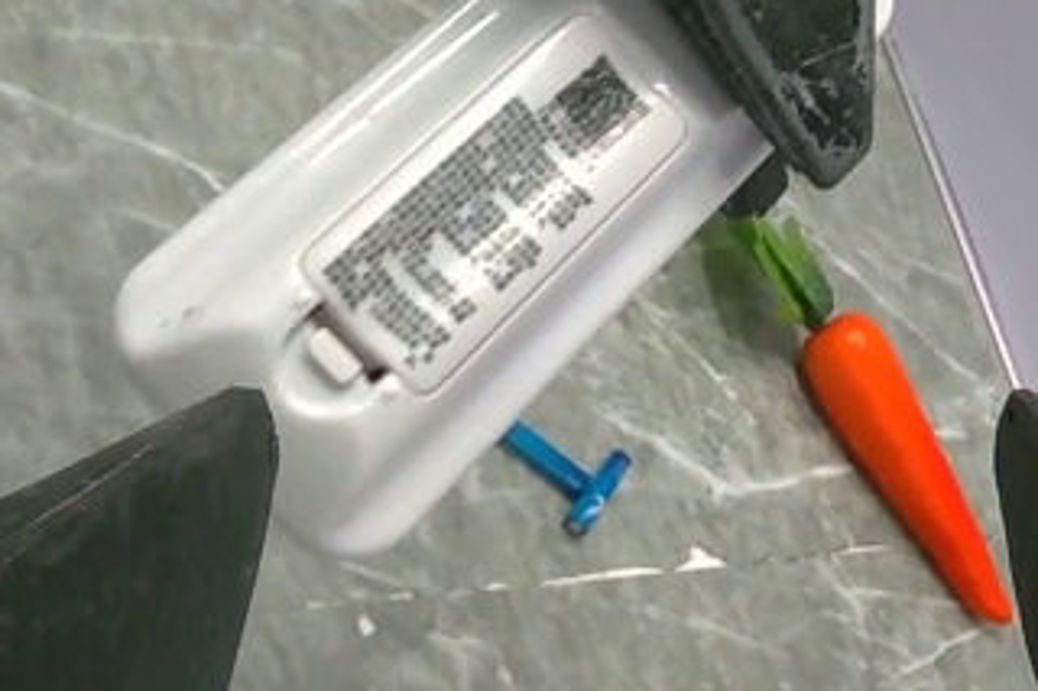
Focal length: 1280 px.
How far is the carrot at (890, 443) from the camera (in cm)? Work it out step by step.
True span: about 16.7 cm
Endpoints: (828, 319), (976, 615)
Span in pixels = sqrt((976 - 828)^2 + (615 - 319)^2) = 331 px
Depth = focal length * true span / span in pixels = 1280 * 16.7 / 331 = 64.6 cm
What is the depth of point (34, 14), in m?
0.449
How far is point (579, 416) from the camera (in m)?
0.531
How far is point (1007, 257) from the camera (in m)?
0.816
